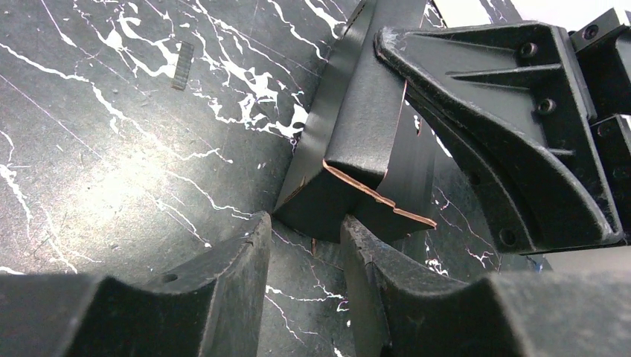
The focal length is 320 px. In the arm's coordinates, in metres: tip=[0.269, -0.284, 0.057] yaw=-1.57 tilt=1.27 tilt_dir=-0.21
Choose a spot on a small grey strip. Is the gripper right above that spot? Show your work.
Small grey strip: at (184, 59)
Where the gripper would land: (263, 232)
Gap right in the picture ≈ -0.056 m
Gap up in the picture ≈ 0.091 m
Picture right, in the arm's axes = (cos(yaw), sin(yaw)) = (cos(-1.57), sin(-1.57)) = (0.001, -1.000)
Picture up, in the arm's axes = (-sin(yaw), cos(yaw)) = (1.000, 0.001)
Move = gap right × picture right + gap up × picture up = -0.056 × (0.001, -1.000) + 0.091 × (1.000, 0.001) = (0.091, 0.056) m
Goal = tip + move = (0.269, -0.284) + (0.091, 0.056) = (0.360, -0.228) m
Distance to move = √(0.091² + 0.056²) = 0.107 m
Lined up (within 0.02 m)? 0.107 ≥ 0.02, so no
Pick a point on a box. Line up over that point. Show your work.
Box: at (360, 174)
Where the gripper would land: (263, 232)
Gap right in the picture ≈ 0.001 m
Gap up in the picture ≈ 0.011 m
Picture right, in the arm's axes = (cos(yaw), sin(yaw)) = (cos(-1.57), sin(-1.57)) = (0.001, -1.000)
Picture up, in the arm's axes = (-sin(yaw), cos(yaw)) = (1.000, 0.001)
Move = gap right × picture right + gap up × picture up = 0.001 × (0.001, -1.000) + 0.011 × (1.000, 0.001) = (0.011, -0.001) m
Goal = tip + move = (0.269, -0.284) + (0.011, -0.001) = (0.280, -0.285) m
Distance to move = √(0.011² + (-0.001)²) = 0.011 m
Lined up before moving (within 0.02 m)? 0.011 < 0.02, so yes
